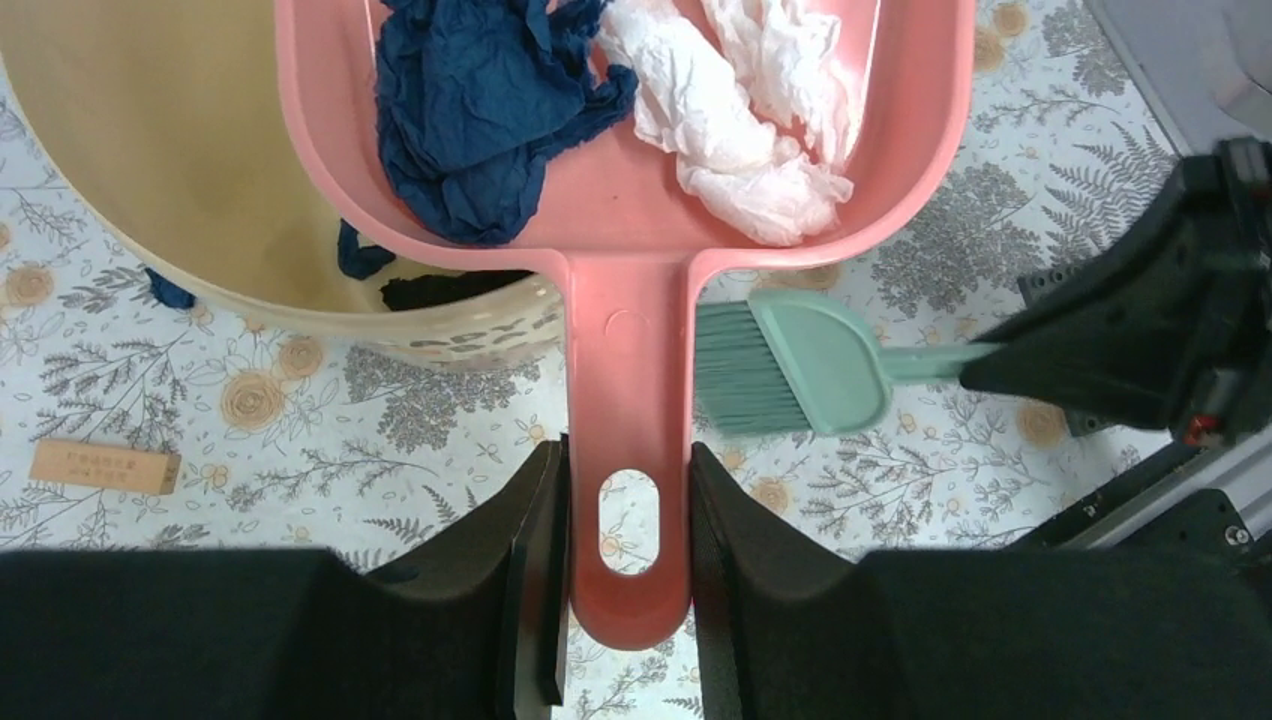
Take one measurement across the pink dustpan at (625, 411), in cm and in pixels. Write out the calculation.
Actual span: about 11.8 cm
Opposite edges: (625, 125), (625, 648)
Span in pixels = 648 - 125 = 523 px
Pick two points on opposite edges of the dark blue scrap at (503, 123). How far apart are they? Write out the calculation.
Actual span: about 5.4 cm
Opposite edges: (378, 123), (614, 123)
Span in pixels = 614 - 378 = 236 px
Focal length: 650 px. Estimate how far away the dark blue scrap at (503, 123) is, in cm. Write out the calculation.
Distance from the camera = focal length * actual span / span in pixels = 650 * 5.4 / 236 = 14.9 cm
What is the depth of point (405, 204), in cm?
14.6
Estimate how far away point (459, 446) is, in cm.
43.2
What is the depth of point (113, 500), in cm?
40.3
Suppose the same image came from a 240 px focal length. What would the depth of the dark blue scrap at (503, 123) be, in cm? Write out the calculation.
Distance from the camera = focal length * actual span / span in pixels = 240 * 5.4 / 236 = 5.5 cm
